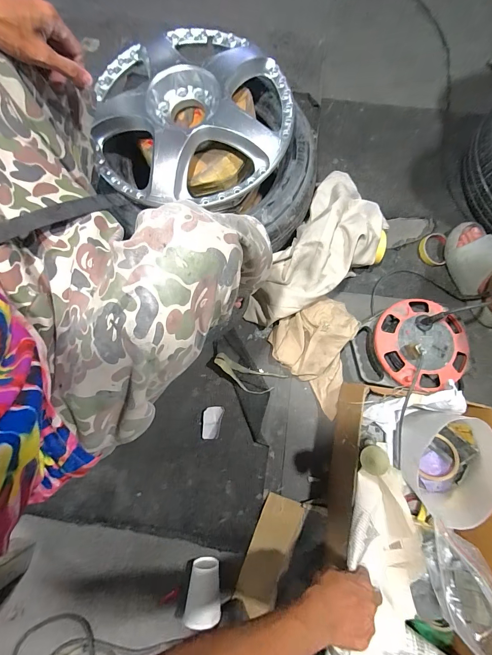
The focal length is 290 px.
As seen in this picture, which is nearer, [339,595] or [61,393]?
[61,393]

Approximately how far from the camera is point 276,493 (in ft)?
2.227

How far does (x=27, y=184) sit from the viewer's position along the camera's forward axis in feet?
1.191

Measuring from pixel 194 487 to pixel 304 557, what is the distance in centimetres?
28.8

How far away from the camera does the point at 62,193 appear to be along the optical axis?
0.386 metres

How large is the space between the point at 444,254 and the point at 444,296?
109 mm

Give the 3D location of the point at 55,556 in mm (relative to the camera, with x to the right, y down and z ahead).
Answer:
(-415, 497, 704)

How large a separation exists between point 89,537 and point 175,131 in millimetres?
879

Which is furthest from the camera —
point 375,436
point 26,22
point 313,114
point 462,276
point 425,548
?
point 313,114

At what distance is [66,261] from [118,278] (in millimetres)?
151

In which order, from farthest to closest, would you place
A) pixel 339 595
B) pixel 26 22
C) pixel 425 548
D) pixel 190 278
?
pixel 425 548, pixel 339 595, pixel 26 22, pixel 190 278

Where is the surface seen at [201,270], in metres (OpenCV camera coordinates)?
(-0.041, -0.055, 0.275)

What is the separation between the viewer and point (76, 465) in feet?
1.246

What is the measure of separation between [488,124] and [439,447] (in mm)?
787

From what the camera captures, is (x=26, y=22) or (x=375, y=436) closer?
(x=26, y=22)

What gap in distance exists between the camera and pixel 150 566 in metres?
0.691

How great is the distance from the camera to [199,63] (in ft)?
1.873

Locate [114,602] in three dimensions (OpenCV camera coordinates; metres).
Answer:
(-0.272, 0.572, 0.674)

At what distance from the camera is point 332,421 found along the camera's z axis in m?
0.690

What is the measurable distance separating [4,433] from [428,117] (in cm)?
116.7

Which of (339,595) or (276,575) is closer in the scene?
(339,595)

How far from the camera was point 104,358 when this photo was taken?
0.308 metres

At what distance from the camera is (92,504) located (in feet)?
2.291
